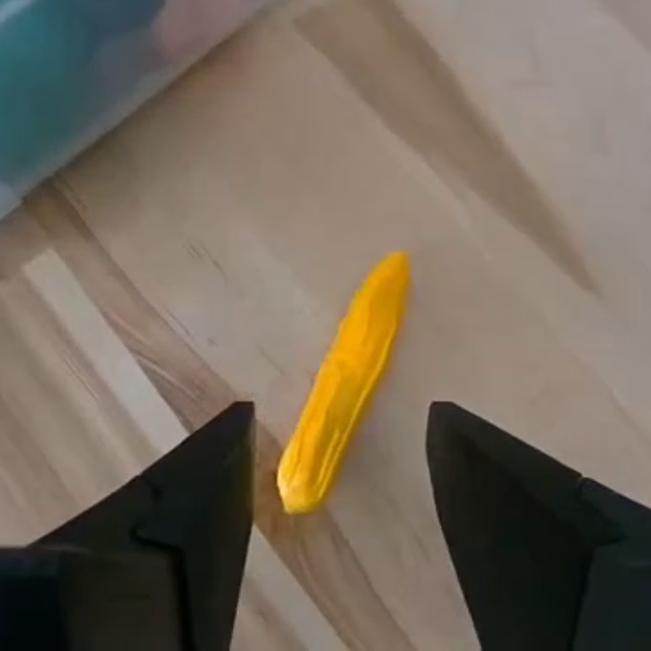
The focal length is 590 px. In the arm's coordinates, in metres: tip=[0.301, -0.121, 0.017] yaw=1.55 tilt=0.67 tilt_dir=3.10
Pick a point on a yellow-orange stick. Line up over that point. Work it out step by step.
Yellow-orange stick: pixel (353, 367)
Where the gripper would land: (343, 447)
Offset right in the picture ≈ 0.003 m
Offset up in the picture ≈ 0.018 m
Picture right, in the arm's axes = (cos(yaw), sin(yaw)) = (cos(1.55), sin(1.55)) = (0.021, 1.000)
Picture up, in the arm's axes = (-sin(yaw), cos(yaw)) = (-1.000, 0.021)
Move = offset right * picture right + offset up * picture up = 0.003 * (0.021, 1.000) + 0.018 * (-1.000, 0.021) = (-0.018, 0.003) m
Goal = tip + move = (0.301, -0.121) + (-0.018, 0.003) = (0.283, -0.118) m
Length of the move = sqrt((-0.018)^2 + 0.003^2) = 0.018 m
Lined up before the move (within 0.02 m)? 0.018 < 0.02, so yes
